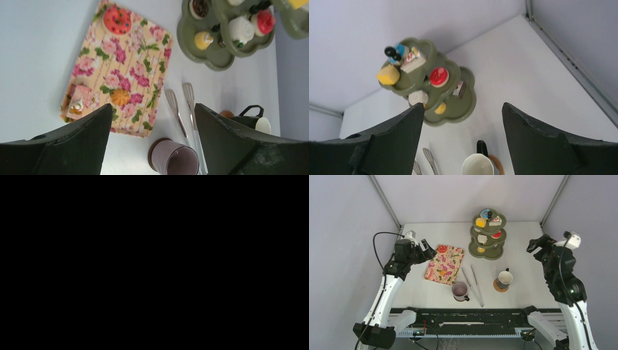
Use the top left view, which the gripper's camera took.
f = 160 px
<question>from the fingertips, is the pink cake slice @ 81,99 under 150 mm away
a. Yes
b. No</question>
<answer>b</answer>
